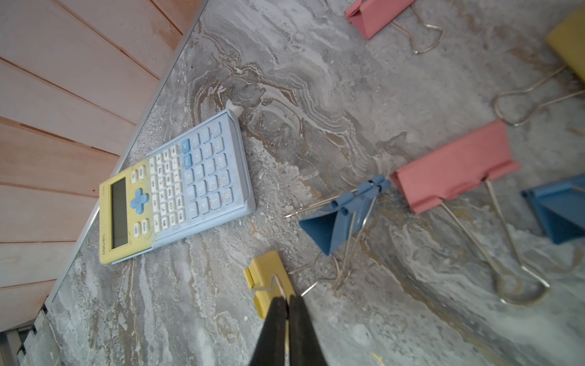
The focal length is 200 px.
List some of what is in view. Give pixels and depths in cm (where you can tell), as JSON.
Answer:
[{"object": "calculator", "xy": [177, 187], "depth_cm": 16.3}, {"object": "yellow binder clip", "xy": [265, 278]}]

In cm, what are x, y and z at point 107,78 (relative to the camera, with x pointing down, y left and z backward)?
(-10.0, 17.8, -20.2)

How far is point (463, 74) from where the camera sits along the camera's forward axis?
0.118 meters

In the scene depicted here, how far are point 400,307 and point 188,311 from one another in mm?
150

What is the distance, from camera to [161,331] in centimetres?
16.6

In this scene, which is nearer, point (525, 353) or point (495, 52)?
point (525, 353)

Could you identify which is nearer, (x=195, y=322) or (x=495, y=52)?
(x=495, y=52)

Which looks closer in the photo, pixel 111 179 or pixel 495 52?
pixel 495 52

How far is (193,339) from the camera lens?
154 mm

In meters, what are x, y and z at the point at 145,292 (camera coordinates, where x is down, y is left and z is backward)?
(0.086, 0.123, -0.178)

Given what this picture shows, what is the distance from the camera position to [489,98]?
112 mm

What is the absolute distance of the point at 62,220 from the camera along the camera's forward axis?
0.213m

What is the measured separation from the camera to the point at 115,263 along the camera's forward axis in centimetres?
18.7

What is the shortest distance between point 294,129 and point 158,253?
153 mm

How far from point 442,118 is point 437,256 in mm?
73

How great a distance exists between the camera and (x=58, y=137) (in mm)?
195

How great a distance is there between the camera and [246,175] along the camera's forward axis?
5.96 inches

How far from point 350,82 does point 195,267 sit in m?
0.175
